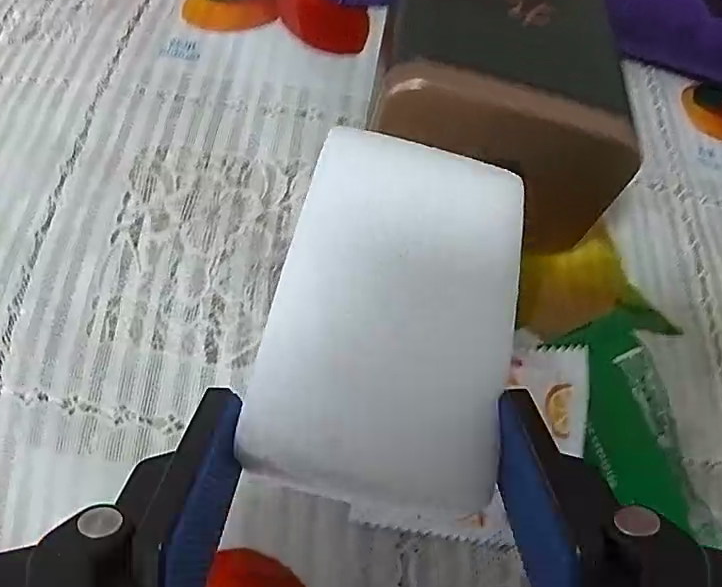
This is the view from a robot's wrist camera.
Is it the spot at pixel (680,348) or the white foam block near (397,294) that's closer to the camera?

white foam block near (397,294)

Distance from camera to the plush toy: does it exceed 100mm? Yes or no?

Not in the image

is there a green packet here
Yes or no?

Yes

